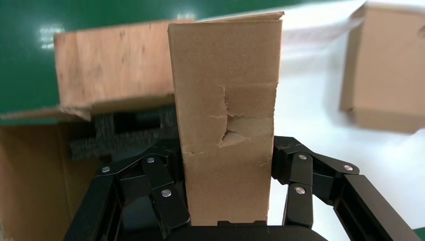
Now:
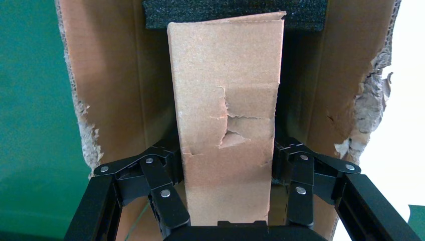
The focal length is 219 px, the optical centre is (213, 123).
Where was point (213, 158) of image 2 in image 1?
moved
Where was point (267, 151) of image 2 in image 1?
moved
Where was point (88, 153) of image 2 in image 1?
out of view
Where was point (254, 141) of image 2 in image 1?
moved
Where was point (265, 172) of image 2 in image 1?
moved
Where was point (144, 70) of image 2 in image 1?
[71, 190]
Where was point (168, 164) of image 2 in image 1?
on the gripper
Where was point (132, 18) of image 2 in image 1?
[57, 156]
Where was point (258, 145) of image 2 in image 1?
moved
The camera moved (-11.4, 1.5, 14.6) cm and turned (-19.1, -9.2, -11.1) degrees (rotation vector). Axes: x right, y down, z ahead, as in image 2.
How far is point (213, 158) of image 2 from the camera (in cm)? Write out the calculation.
Same point in image 1: it moved, so can't triangulate
Estimated depth ~ 13.2 cm
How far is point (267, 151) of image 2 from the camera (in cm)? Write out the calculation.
Same point in image 1: it moved, so can't triangulate
Estimated depth ~ 13.1 cm
